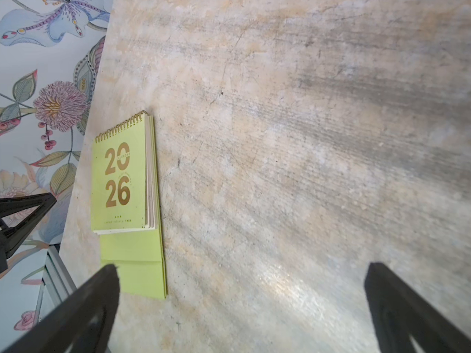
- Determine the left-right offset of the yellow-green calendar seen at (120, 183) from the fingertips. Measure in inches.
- From here, 6.5 in to the left.
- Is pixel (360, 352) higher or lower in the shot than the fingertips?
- Pixel (360, 352) is lower in the shot.
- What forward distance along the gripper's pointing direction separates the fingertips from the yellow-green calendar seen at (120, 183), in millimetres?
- Approx. 215 mm.
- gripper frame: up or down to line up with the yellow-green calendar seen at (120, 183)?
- Go down.
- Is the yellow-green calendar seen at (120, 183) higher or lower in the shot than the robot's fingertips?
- In the shot, the yellow-green calendar seen at (120, 183) appears higher than the robot's fingertips.
